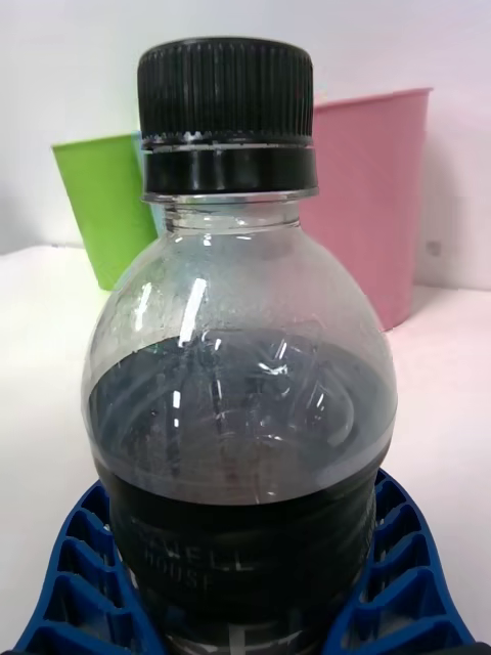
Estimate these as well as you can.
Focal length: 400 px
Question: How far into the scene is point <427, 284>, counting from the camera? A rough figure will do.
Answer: 20 in

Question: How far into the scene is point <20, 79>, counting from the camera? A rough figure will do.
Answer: 30 in

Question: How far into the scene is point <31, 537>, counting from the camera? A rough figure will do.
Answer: 10 in

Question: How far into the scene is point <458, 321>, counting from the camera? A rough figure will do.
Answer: 17 in

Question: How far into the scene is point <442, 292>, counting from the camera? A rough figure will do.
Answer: 19 in

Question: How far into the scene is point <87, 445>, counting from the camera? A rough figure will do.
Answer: 13 in

